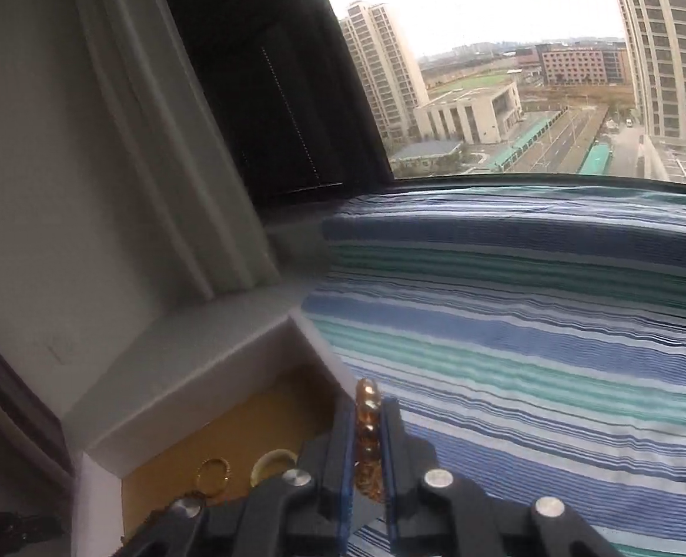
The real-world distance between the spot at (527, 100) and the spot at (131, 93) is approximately 85.8 centimetres.
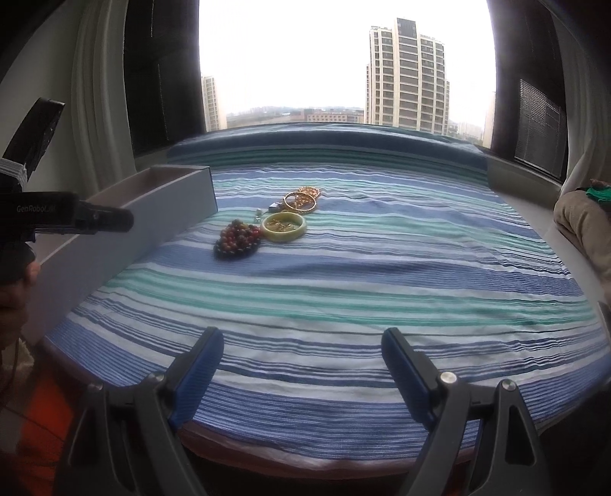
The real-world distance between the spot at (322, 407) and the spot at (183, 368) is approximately 13.5 centimetres.
